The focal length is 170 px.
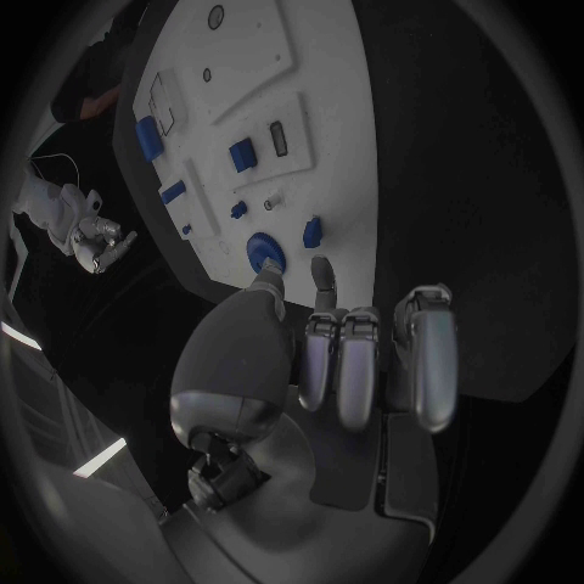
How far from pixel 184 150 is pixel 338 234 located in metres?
0.240

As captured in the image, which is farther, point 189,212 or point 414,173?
point 189,212

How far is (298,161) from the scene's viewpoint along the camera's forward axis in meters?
0.122

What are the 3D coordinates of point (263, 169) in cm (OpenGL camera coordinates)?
(-3.0, 9.6, -14.3)

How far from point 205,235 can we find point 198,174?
0.295ft

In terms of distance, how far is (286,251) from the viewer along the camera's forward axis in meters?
0.209

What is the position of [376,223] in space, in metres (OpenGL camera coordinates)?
(0.071, 0.049, -0.129)

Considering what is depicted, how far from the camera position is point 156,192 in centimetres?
30.5

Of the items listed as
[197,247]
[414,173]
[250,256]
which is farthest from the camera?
[197,247]

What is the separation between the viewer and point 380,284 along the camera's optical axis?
16.7 cm

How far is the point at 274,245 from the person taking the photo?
0.204 metres

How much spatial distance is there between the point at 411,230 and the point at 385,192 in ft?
0.116

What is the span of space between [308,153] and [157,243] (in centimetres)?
70.9

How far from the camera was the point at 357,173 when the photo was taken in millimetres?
112

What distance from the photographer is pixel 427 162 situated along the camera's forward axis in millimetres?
81

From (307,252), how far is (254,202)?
8.0 cm

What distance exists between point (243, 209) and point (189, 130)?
0.405 feet

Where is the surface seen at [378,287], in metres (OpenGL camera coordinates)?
(0.094, 0.005, -0.170)

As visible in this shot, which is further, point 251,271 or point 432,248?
point 251,271

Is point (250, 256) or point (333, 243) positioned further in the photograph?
point (250, 256)

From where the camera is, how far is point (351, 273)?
177 millimetres

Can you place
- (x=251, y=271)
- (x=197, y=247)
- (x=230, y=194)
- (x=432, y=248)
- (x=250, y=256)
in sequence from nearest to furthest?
(x=432, y=248) < (x=230, y=194) < (x=250, y=256) < (x=251, y=271) < (x=197, y=247)

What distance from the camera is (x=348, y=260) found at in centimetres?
16.9
